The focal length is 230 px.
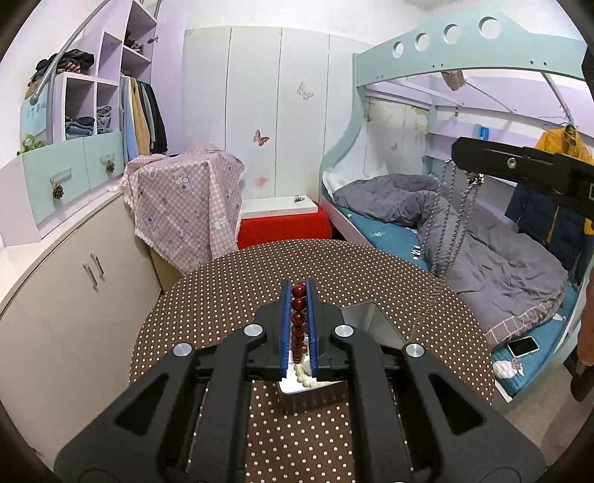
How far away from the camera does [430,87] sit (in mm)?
1677

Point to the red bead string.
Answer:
(298, 320)

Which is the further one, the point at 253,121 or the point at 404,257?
the point at 253,121

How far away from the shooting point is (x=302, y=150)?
1759 mm

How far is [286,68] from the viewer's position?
1436mm

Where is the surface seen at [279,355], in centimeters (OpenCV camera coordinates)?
(-0.6, 4.3, 7.0)

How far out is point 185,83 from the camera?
129.1 cm

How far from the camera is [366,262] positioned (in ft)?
1.546

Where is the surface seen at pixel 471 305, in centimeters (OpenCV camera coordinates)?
(56.0, 24.3, 55.6)

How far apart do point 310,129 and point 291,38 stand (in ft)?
2.627

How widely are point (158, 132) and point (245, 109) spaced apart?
2.171ft

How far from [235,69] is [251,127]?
0.495m

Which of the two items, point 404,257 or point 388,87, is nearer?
point 404,257

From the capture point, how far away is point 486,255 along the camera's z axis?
2.638ft

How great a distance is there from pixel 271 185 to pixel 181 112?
3.020ft

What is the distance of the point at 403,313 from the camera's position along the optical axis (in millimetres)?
333

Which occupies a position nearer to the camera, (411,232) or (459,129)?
(411,232)

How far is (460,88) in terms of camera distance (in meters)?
1.352
